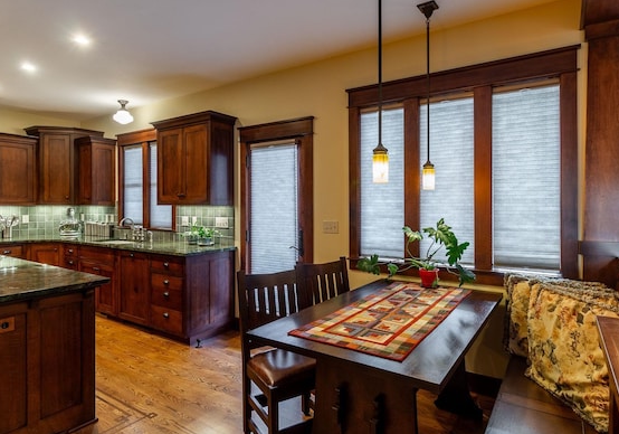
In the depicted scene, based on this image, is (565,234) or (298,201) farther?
(298,201)

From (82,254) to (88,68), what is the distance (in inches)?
89.6

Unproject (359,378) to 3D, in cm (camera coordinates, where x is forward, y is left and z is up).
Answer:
(164, -21, -68)

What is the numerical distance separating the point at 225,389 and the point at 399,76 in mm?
2815

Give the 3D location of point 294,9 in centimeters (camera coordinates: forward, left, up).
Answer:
(267, 11, 145)

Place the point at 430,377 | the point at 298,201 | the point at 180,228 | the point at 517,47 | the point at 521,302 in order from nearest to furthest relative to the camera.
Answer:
the point at 430,377 < the point at 521,302 < the point at 517,47 < the point at 298,201 < the point at 180,228

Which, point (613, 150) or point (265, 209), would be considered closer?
point (613, 150)

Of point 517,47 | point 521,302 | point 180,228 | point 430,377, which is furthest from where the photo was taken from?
point 180,228

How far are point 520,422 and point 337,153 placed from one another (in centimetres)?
244

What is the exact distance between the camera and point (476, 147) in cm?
290

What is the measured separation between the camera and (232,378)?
120 inches

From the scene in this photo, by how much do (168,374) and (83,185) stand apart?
3.64 meters

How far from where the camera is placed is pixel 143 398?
2.69m

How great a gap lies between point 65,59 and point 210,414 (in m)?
3.34

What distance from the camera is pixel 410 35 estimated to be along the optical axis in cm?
311

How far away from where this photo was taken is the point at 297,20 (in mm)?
2839

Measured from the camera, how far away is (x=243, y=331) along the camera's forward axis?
2.21m

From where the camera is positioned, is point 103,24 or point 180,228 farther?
point 180,228

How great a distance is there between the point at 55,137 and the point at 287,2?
4.50 meters

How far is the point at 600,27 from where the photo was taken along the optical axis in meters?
2.43

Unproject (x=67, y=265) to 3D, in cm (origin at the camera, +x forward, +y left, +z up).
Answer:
(493, 317, -64)

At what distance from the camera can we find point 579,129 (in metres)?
2.58

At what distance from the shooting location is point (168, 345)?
373 cm
